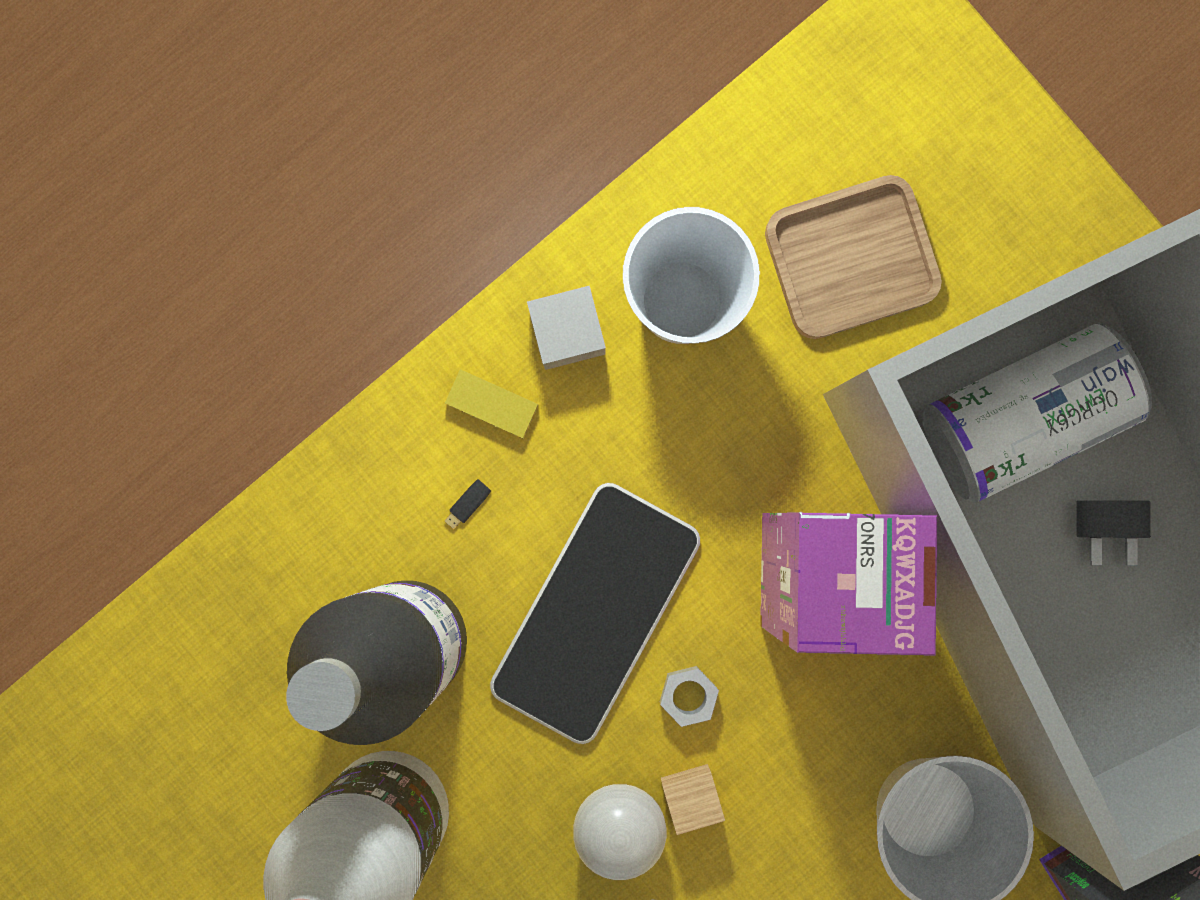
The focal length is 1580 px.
The depth at the plug at (467, 503) is 38.9 in.
The depth at the point at (70, 416) is 74.5 in.
Measured from the camera, the ball at (619, 832) is 36.6 in away.
The cube at (567, 327) lies at a distance from the ball at (619, 832) of about 11.9 in.
Of the cube at (567, 327) and the point at (124, 155), the one nearer the lens is the cube at (567, 327).
The depth of the can at (1037, 412) is 36.4 in.
